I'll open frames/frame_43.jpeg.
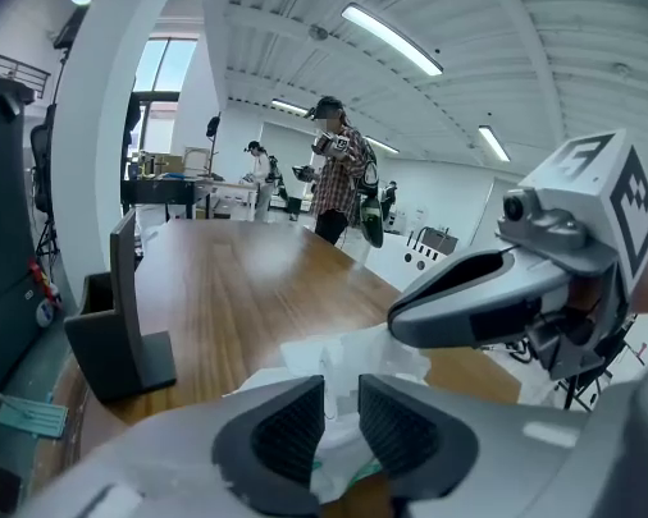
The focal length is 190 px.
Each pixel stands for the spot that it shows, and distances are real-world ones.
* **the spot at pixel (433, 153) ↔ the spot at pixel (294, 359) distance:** 5.75 m
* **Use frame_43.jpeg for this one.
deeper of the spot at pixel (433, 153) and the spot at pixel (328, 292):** The spot at pixel (433, 153)
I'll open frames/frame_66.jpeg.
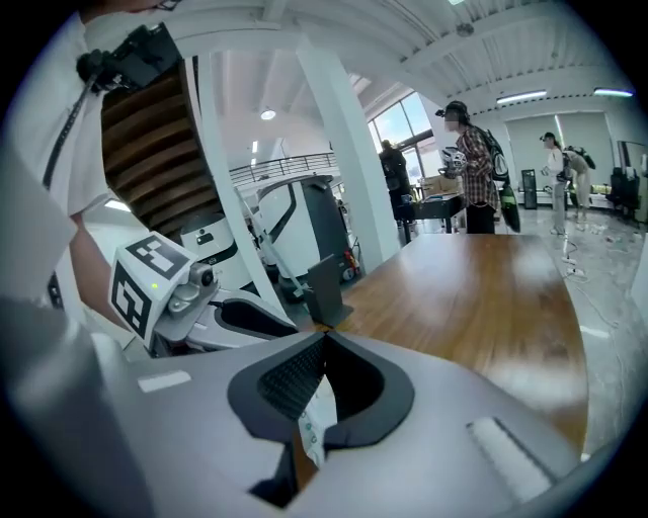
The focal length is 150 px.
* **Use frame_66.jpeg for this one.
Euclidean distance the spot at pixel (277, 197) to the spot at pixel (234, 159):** 6.03 m
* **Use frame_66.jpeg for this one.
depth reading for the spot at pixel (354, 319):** 0.36 m
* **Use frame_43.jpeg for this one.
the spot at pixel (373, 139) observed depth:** 4.37 m
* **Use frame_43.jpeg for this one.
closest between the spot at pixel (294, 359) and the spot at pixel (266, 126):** The spot at pixel (294, 359)
